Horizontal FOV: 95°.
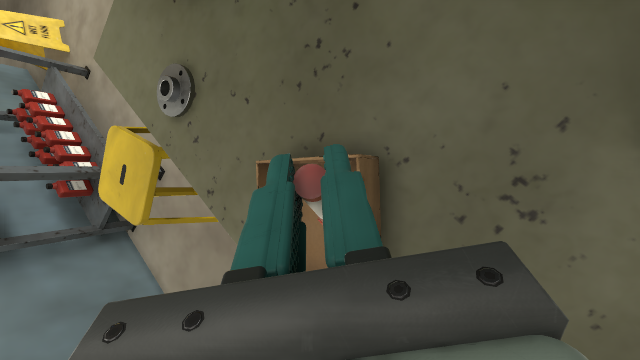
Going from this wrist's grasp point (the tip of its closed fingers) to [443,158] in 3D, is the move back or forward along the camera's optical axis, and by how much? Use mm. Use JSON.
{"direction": "forward", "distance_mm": 228}

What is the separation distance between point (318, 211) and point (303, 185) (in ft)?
0.139

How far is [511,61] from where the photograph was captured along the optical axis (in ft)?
1.126

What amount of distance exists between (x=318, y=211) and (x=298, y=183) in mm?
43

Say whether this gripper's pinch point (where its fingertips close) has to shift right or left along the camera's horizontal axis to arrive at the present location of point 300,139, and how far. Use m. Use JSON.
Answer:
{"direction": "left", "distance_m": 0.028}

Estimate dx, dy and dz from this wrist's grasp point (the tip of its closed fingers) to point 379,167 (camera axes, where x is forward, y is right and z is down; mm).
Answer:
(269, 89, -14)

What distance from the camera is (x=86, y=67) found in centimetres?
230.5

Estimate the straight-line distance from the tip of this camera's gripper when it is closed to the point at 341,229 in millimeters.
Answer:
65

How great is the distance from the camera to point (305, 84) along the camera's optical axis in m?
0.476

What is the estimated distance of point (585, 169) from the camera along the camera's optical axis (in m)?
0.315

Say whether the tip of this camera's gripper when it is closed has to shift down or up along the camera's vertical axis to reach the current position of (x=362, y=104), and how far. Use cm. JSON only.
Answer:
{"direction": "up", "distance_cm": 10.7}

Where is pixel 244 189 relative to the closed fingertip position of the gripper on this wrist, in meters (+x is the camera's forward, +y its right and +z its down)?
(0.392, -0.136, 0.021)

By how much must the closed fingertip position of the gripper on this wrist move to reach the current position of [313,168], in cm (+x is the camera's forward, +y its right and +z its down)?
(-1.3, 0.1, -0.2)

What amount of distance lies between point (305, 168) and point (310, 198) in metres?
0.015

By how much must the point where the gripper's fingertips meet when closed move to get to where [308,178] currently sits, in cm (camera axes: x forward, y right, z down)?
(-1.4, -0.1, 0.3)

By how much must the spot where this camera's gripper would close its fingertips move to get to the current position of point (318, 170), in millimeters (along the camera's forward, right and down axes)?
(-14, 3, -1)

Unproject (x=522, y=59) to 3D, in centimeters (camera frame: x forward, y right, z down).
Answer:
(33.8, 23.3, -13.8)

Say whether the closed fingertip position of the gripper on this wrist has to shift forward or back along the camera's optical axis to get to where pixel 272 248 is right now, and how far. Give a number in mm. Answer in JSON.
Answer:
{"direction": "back", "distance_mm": 63}

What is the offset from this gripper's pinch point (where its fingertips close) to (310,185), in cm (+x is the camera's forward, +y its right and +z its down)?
(-1.5, -0.1, 0.6)

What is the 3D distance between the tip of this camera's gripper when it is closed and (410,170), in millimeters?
279
